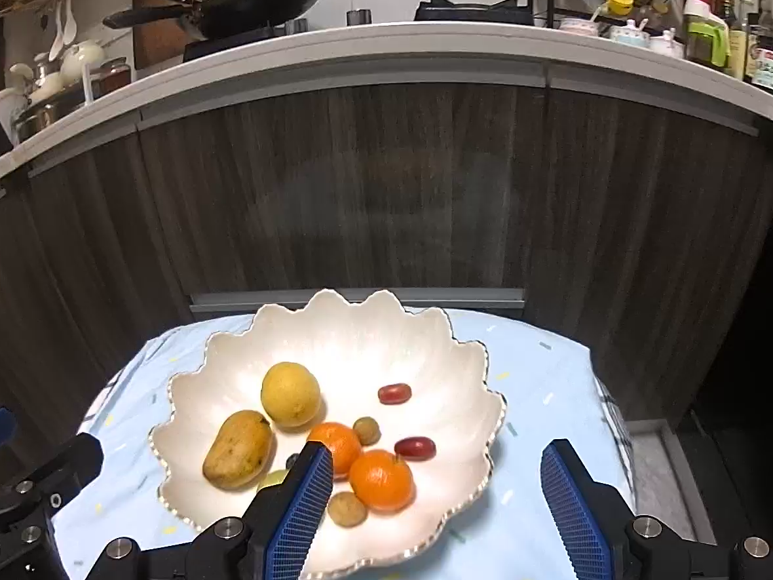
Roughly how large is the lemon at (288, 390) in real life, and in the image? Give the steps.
Physical size ≈ 6.0 cm
Opposite edges: (279, 362), (302, 430)
Size in the image = √((302 - 279)² + (430 - 362)²) = 72 px
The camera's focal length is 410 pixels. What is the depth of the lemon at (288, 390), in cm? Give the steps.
Depth = focal length × physical size / size in the image = 410 × 6.0 / 72 = 34.2 cm
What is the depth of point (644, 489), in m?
0.770
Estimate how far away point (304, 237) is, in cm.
55.3
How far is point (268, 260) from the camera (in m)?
0.575
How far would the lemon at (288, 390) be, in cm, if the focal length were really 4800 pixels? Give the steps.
Depth = focal length × physical size / size in the image = 4800 × 6.0 / 72 = 400.0 cm
